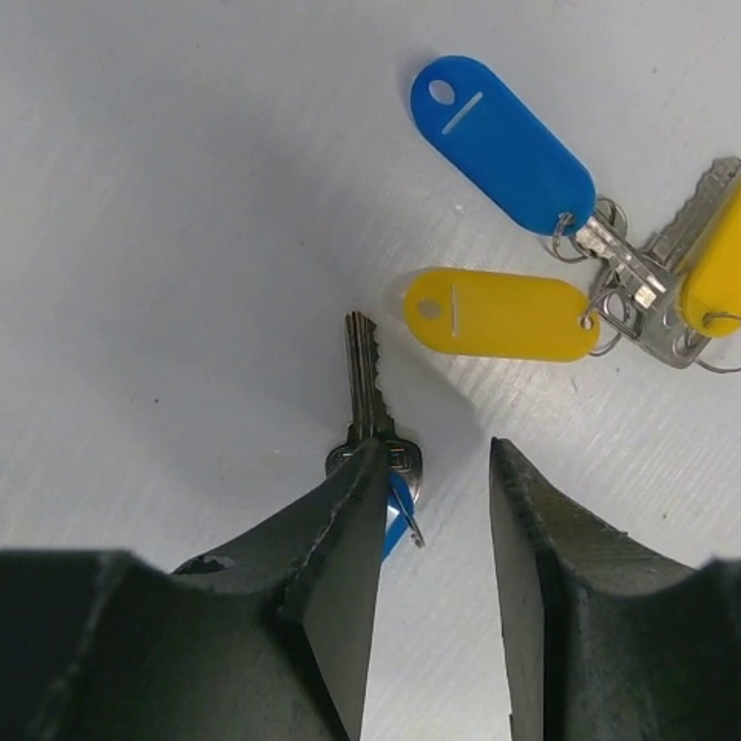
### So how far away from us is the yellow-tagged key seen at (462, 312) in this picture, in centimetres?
Roughly 14.1 centimetres.

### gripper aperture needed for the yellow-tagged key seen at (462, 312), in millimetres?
Roughly 21 millimetres.

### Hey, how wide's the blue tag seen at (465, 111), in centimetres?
Roughly 1.9 centimetres.

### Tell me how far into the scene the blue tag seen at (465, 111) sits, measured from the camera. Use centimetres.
Roughly 12.8 centimetres.

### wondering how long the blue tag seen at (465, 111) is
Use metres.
Roughly 0.048 metres.

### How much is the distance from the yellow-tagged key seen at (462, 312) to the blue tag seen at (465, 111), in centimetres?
Roughly 4.3 centimetres.

